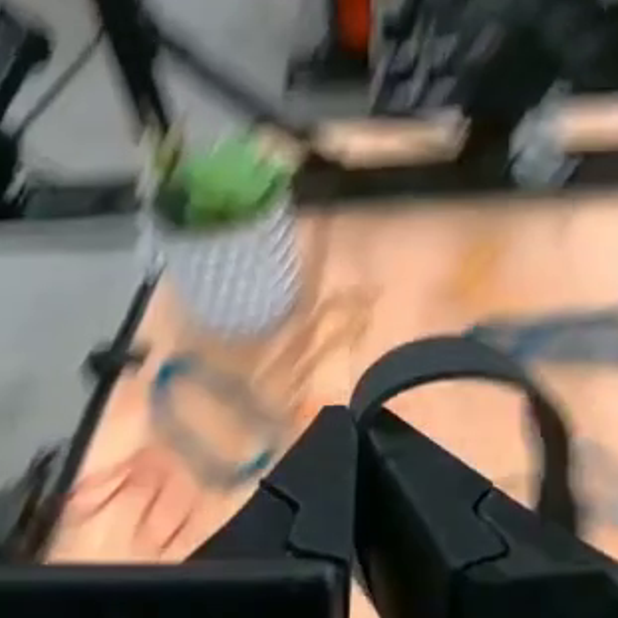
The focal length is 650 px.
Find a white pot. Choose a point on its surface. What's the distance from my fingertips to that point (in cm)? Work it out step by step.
Where the fingertips would meet: pixel (351, 432), depth ≈ 10.9 cm
White pot: pixel (231, 265), depth ≈ 55.2 cm
Forward = object depth − fingertip depth = 55.2 − 10.9 = 44.3 cm
Right of the fingertips ≈ -6.0 cm
Down from the fingertips ≈ -6.7 cm
Total distance = √(forward² + right² + down²) = √(44.3² + (-6.0)² + (-6.7)²) = 45.2 cm
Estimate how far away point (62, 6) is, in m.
4.025
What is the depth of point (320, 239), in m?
0.706
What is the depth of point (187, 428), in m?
0.549
